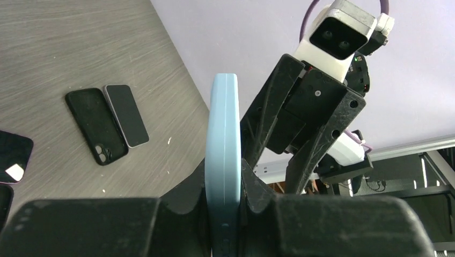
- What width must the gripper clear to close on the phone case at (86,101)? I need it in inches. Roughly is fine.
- 3in
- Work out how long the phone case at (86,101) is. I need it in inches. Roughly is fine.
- 6in
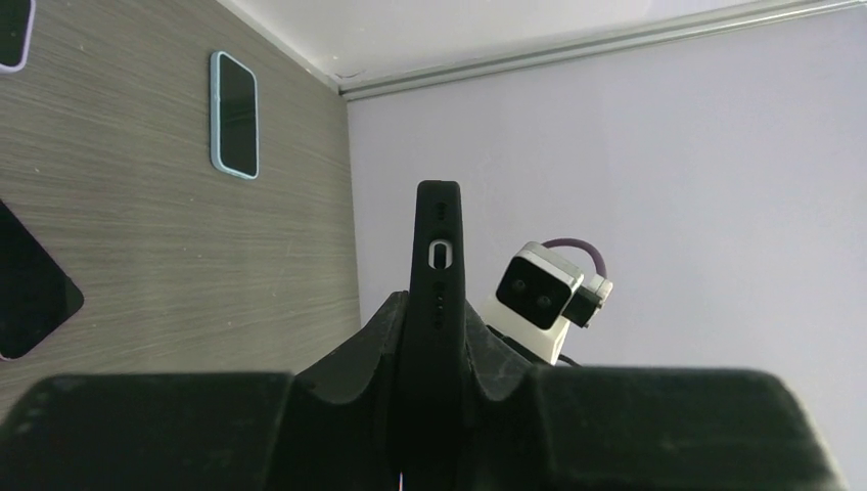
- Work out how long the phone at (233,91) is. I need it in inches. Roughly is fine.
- 6in
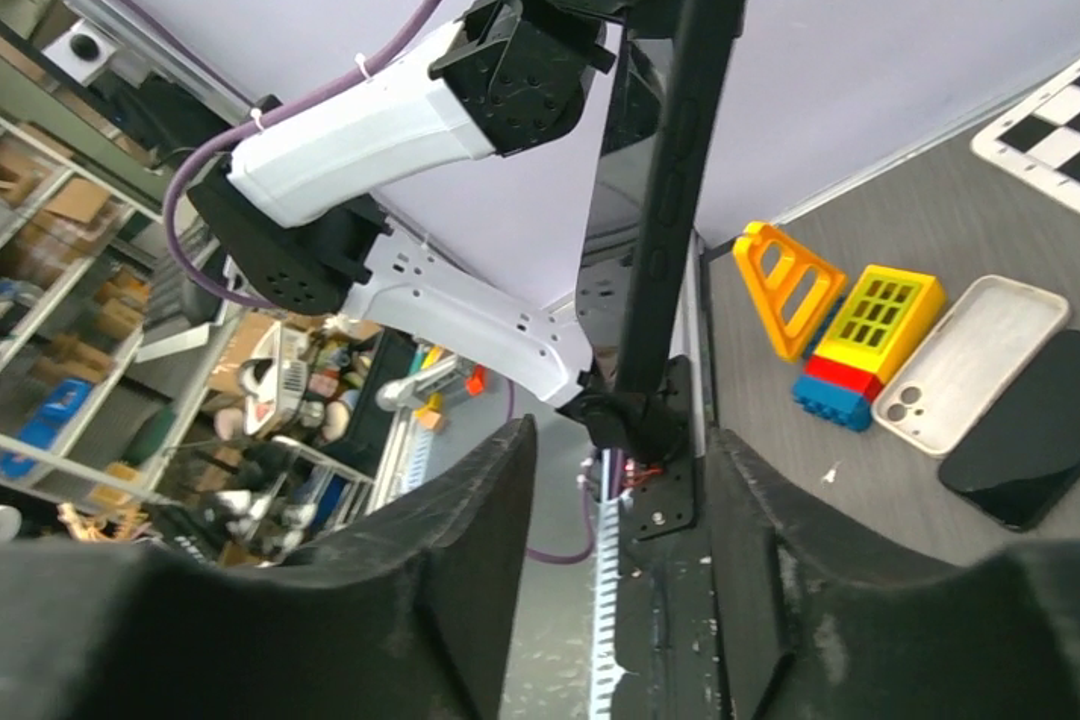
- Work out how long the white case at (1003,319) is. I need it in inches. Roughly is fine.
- 6in
